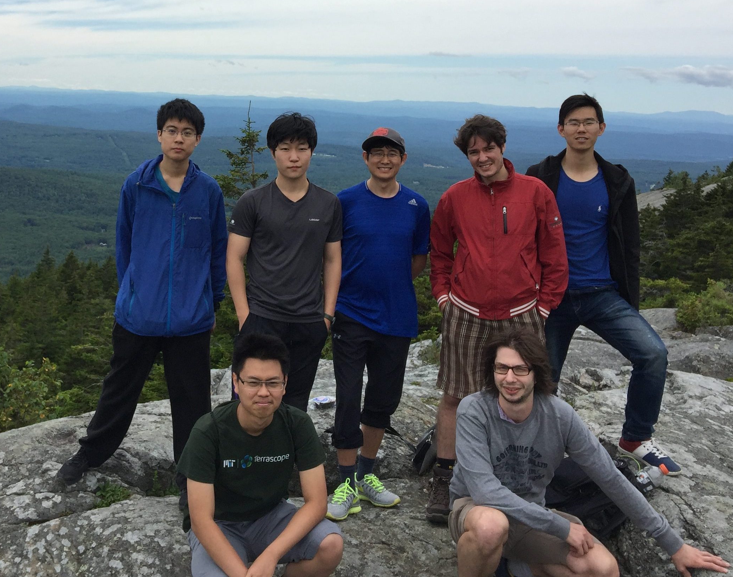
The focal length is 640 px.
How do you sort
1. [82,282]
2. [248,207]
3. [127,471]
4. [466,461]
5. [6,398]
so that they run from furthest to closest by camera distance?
[82,282] → [6,398] → [127,471] → [248,207] → [466,461]

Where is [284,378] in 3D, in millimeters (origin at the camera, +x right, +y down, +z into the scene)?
(-529, 585, 4135)

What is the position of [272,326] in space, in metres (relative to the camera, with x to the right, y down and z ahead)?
(-0.75, 0.30, 5.07)

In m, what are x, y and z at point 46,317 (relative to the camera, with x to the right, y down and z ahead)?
(-26.21, 2.36, 52.98)

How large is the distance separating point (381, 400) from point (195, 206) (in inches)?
89.2

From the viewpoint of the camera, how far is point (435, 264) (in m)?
5.51

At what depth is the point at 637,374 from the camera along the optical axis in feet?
17.1

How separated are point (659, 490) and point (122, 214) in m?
4.96

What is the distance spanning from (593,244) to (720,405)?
3.52 meters

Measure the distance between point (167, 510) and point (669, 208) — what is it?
43908mm

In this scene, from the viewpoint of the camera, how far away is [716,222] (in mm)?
34977

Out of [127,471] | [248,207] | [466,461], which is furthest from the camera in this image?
[127,471]

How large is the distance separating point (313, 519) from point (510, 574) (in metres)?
1.49

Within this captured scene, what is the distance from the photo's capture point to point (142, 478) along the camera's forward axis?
240 inches

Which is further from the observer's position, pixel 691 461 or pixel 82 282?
pixel 82 282

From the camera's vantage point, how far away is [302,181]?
5.13 metres

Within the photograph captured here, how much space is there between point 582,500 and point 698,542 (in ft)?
2.78

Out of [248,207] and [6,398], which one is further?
[6,398]

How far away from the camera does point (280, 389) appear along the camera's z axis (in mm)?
4069

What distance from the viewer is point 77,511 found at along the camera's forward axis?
539 centimetres

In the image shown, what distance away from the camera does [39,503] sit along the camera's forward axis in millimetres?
5350

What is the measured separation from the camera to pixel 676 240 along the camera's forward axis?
36484 mm

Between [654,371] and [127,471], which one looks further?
[127,471]
